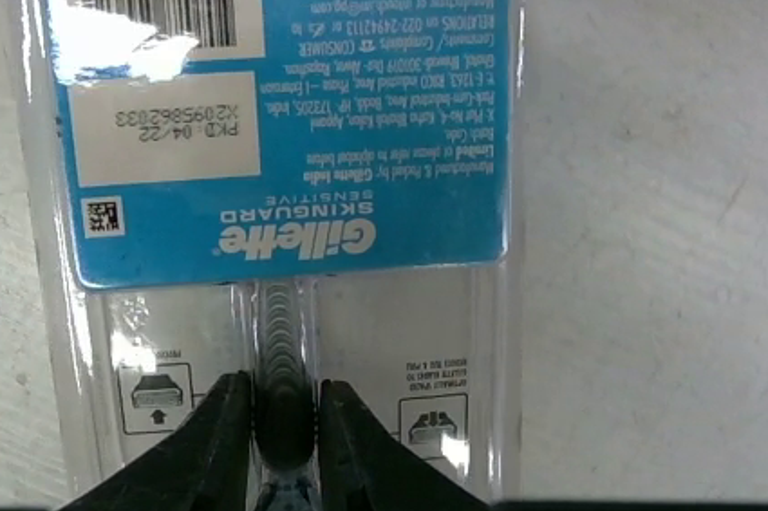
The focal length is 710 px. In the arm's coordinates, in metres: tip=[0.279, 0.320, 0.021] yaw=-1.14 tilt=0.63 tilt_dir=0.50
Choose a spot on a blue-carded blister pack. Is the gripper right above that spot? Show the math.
Blue-carded blister pack: at (264, 60)
Spot straight below the gripper: (273, 383)
Error right in the picture ~ -0.002 m
Error up in the picture ~ 0.063 m
Picture right, in the arm's axes = (cos(yaw), sin(yaw)) = (cos(-1.14), sin(-1.14)) = (0.418, -0.909)
Picture up, in the arm's axes = (-sin(yaw), cos(yaw)) = (0.909, 0.418)
Move = error right * picture right + error up * picture up = -0.002 * (0.418, -0.909) + 0.063 * (0.909, 0.418) = (0.056, 0.028) m
Target = tip + move = (0.279, 0.320) + (0.056, 0.028) = (0.335, 0.348) m
Length of the move = sqrt(0.056**2 + 0.028**2) = 0.063 m
Lined up (within 0.02 m)? 0.063 >= 0.02, so no
